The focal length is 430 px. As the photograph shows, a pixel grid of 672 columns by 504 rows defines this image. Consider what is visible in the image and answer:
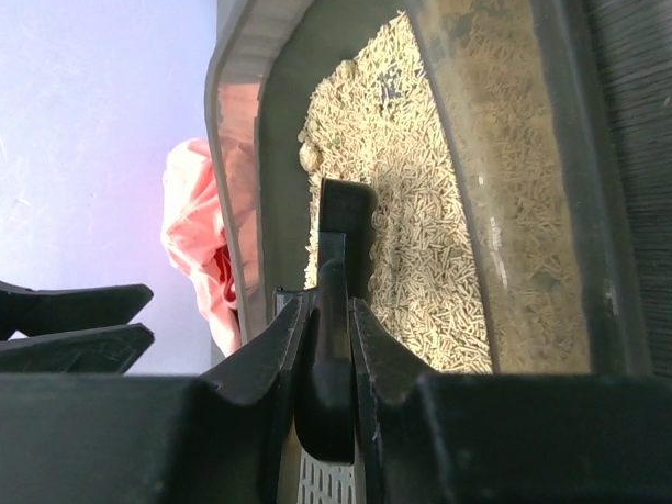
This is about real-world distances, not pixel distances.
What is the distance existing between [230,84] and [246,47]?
0.108 feet

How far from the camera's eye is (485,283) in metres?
0.131

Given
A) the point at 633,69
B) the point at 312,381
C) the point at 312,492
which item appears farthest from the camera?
the point at 312,492

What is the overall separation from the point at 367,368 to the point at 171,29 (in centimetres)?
79.4

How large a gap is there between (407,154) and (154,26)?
2.033 feet

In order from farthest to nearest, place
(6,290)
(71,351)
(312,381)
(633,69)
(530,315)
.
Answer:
1. (6,290)
2. (71,351)
3. (633,69)
4. (530,315)
5. (312,381)

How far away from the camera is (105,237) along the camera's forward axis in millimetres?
660

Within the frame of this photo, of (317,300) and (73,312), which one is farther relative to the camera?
(73,312)

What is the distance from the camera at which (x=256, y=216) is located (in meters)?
0.331

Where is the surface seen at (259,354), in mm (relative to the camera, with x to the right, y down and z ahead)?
(-16, 22, 93)

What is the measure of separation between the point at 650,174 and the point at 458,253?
0.093 m

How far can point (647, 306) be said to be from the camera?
169 millimetres

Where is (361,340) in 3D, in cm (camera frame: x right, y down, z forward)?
(0.6, 2.1, 10.1)

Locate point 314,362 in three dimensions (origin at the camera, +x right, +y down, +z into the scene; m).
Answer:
(-0.005, 0.025, 0.097)

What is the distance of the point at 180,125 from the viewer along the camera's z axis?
722mm

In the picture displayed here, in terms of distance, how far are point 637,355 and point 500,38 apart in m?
0.104

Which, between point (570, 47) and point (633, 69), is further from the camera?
point (633, 69)

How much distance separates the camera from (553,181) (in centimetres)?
13.3

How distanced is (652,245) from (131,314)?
320 millimetres

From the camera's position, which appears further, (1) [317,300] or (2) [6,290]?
(2) [6,290]

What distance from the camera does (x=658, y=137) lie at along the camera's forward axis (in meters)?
0.168

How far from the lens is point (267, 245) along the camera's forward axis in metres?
0.330

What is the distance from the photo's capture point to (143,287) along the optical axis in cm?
32.1
